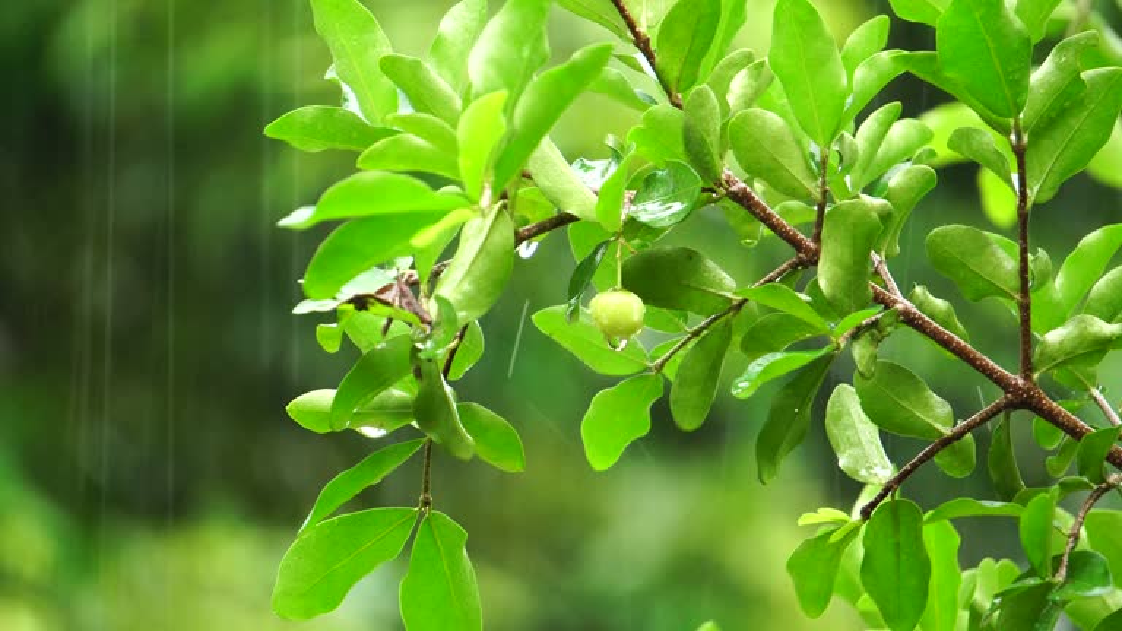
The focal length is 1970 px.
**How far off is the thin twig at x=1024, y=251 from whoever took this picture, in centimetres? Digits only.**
54.3

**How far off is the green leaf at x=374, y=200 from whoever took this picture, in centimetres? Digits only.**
43.2

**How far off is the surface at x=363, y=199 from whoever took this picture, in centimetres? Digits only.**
43.0

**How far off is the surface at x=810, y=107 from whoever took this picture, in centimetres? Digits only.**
54.1

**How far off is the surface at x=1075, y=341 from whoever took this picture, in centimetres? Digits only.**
55.5

